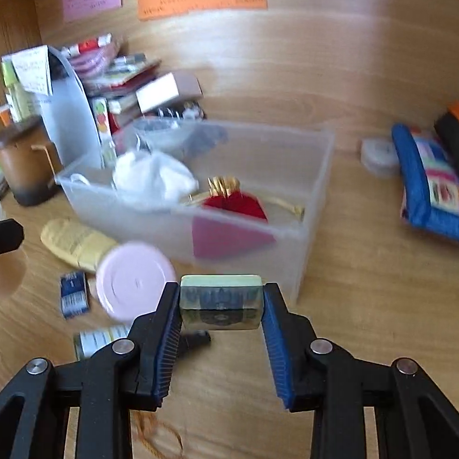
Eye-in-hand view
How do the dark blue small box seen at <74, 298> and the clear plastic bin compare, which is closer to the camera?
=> dark blue small box
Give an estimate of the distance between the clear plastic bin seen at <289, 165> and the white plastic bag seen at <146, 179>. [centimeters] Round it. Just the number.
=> 16
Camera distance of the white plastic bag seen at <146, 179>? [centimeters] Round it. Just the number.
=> 31
